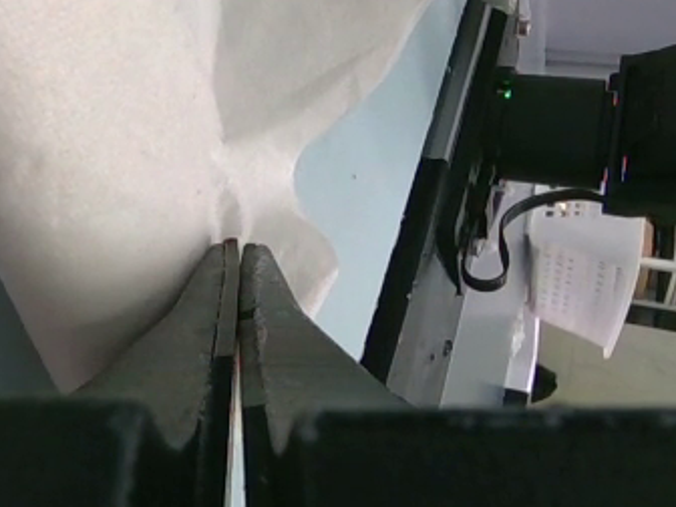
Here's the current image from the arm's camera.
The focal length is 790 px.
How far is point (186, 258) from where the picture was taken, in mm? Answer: That's 132 mm.
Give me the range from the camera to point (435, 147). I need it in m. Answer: 0.374 m, roughly.
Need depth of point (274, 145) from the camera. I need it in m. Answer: 0.160 m or so.
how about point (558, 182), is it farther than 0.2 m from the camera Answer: Yes
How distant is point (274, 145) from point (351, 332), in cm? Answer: My estimate is 13.6 cm.
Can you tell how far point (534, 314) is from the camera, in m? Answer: It's about 1.080 m away.
